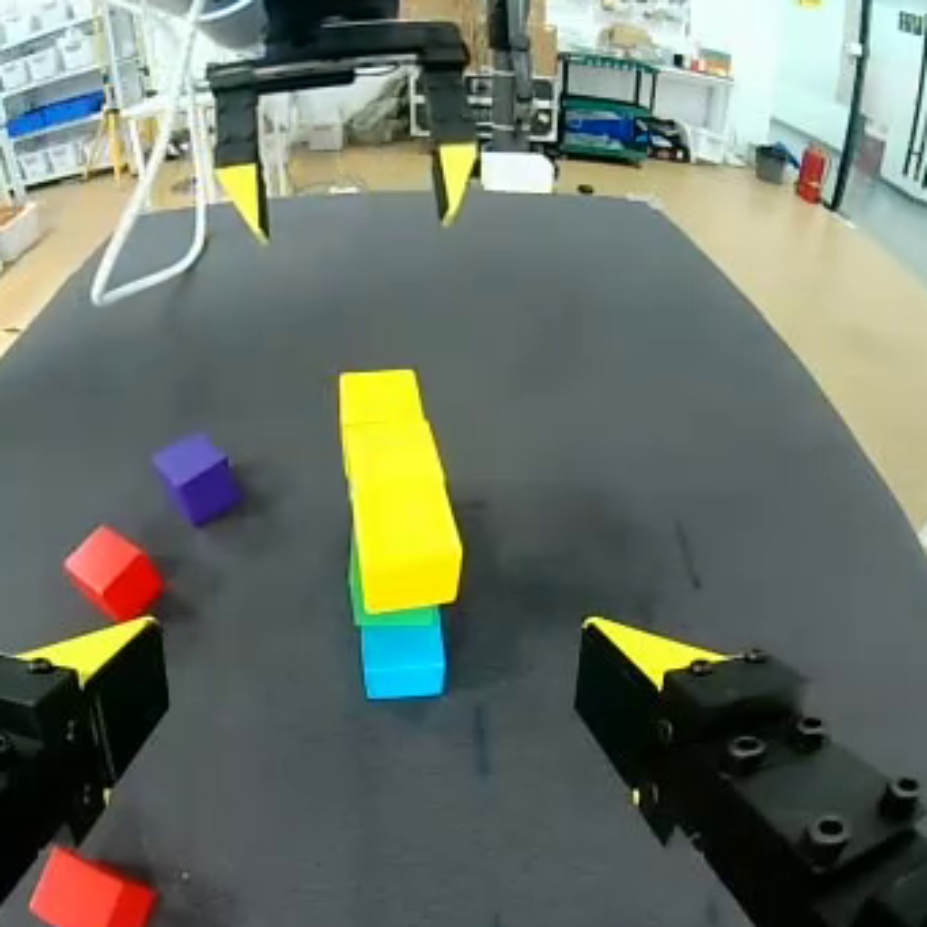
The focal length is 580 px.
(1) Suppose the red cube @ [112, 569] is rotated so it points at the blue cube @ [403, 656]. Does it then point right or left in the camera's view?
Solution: Right.
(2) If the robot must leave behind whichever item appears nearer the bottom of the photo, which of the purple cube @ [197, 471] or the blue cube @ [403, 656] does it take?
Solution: The purple cube.
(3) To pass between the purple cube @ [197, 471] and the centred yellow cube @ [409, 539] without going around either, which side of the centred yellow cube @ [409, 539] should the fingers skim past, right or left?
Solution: Left.
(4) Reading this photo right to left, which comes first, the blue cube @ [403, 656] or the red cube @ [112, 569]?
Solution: The blue cube.
